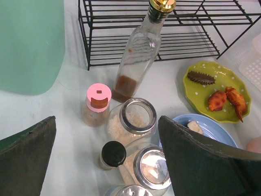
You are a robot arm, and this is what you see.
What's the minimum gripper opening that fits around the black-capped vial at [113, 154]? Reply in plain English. About 44 mm, judging by the image.
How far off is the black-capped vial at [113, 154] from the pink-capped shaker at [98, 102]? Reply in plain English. ~96 mm
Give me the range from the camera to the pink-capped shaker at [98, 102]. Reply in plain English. 321 mm, roughly.
